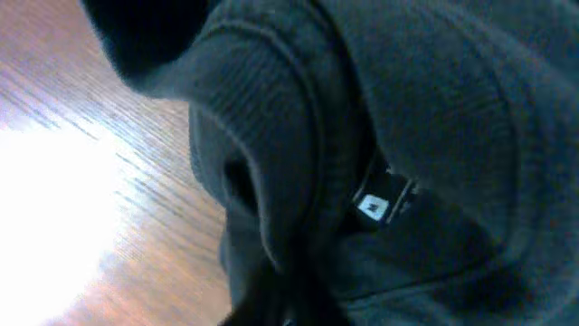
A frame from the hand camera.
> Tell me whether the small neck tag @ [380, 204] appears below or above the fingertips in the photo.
In the photo, the small neck tag @ [380, 204] is above the fingertips.
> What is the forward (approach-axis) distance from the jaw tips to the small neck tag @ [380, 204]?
Approximately 4.2 centimetres.
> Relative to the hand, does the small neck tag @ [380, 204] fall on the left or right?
Looks like right.
